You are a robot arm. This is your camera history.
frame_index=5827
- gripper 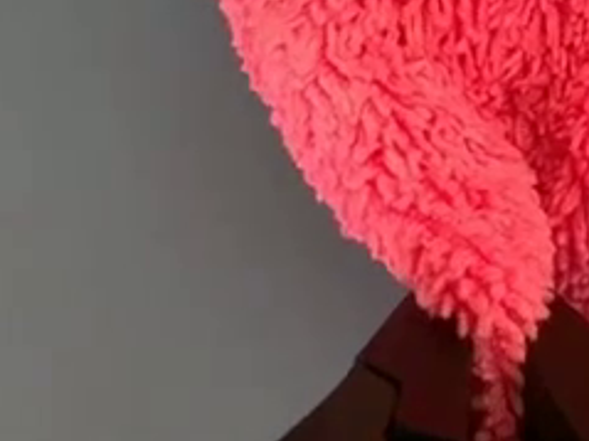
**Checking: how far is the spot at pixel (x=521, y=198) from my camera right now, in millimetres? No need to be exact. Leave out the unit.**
92

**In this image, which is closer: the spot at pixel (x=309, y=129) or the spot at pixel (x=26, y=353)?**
spot at pixel (x=309, y=129)

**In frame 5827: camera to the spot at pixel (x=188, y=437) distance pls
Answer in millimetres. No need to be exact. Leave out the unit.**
149

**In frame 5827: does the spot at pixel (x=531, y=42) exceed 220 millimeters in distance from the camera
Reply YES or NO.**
NO.

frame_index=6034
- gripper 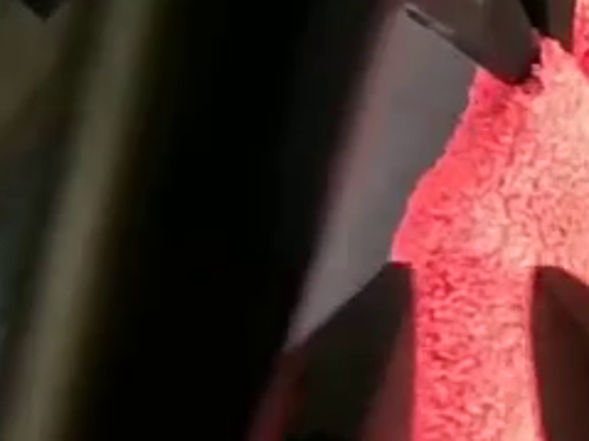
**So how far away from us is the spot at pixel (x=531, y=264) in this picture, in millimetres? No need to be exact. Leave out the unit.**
149

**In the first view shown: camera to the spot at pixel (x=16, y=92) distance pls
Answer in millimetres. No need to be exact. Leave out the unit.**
154

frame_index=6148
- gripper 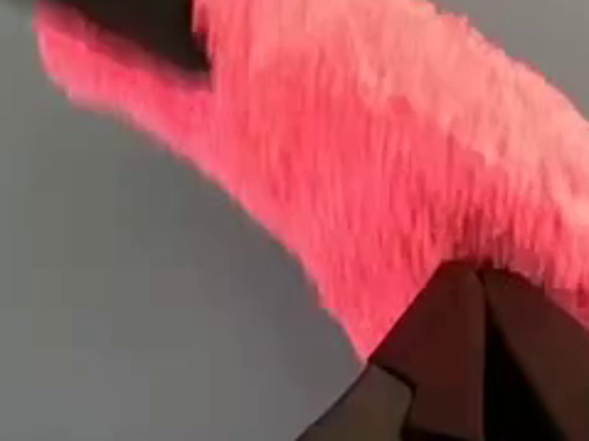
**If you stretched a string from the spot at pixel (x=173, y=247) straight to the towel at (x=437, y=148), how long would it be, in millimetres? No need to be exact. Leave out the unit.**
108

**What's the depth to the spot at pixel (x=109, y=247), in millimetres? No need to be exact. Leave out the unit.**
204

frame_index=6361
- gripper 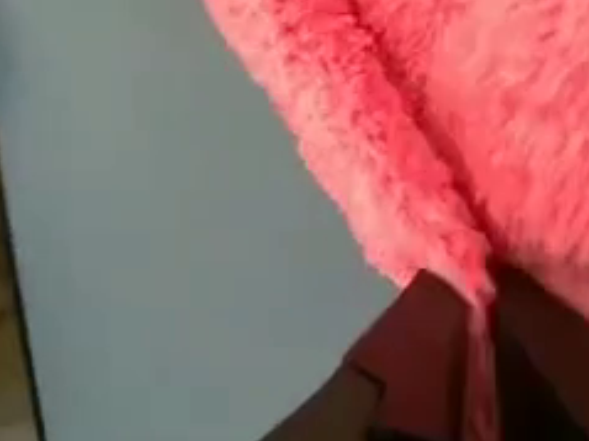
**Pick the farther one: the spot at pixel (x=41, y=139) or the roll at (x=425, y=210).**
spot at pixel (x=41, y=139)

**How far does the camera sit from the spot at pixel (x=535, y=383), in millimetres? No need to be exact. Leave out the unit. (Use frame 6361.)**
73

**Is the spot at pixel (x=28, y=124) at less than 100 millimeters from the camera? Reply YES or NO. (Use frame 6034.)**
YES.

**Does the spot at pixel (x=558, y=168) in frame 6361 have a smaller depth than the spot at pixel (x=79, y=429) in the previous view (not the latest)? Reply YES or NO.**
YES.

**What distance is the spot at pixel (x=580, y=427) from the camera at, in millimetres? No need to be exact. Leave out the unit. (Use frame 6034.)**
83

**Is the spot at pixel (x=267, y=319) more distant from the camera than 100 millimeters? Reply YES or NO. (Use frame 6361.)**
YES.

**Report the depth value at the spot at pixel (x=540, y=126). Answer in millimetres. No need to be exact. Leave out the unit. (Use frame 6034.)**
151

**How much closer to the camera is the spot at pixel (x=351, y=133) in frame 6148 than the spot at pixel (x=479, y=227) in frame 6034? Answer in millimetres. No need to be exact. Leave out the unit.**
41

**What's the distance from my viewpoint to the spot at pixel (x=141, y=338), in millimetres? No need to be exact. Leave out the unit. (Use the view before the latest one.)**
195

